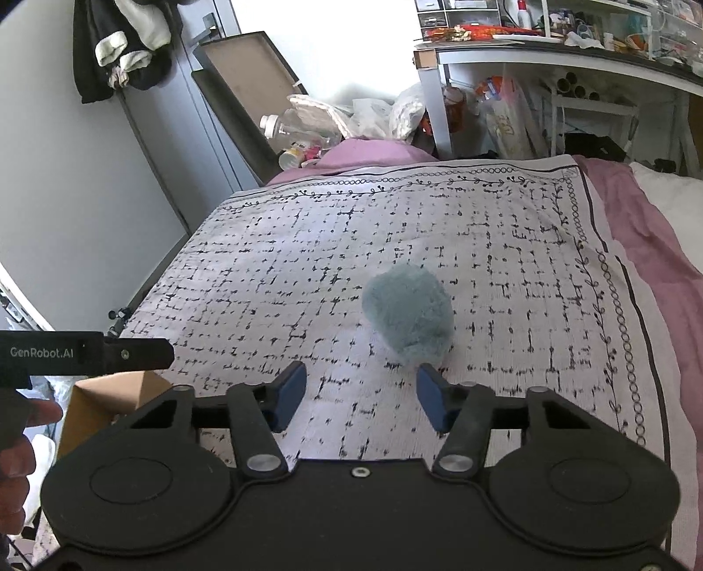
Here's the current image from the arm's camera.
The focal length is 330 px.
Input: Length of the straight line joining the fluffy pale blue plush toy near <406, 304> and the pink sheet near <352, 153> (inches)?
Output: 21.6 in
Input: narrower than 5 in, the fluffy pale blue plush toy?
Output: Yes
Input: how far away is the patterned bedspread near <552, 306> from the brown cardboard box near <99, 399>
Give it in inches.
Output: 21.2 in
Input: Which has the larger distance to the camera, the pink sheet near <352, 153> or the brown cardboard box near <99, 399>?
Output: The pink sheet
